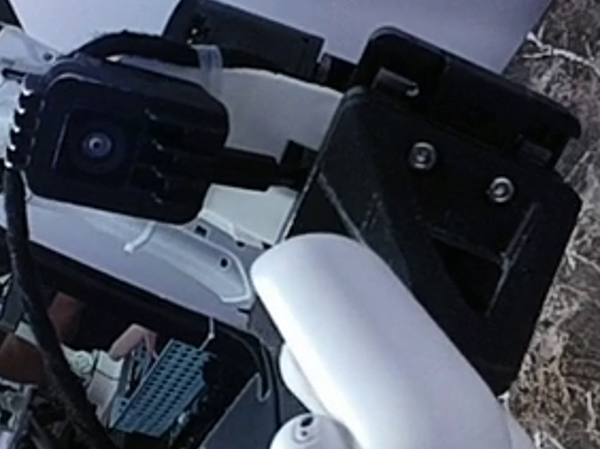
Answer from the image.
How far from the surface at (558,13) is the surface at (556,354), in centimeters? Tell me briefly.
That's roughly 30.7 cm.
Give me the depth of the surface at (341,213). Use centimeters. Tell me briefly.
Approximately 16.9 cm.
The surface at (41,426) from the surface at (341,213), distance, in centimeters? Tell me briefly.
About 361.3 cm.
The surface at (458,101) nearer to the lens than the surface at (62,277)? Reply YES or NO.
YES
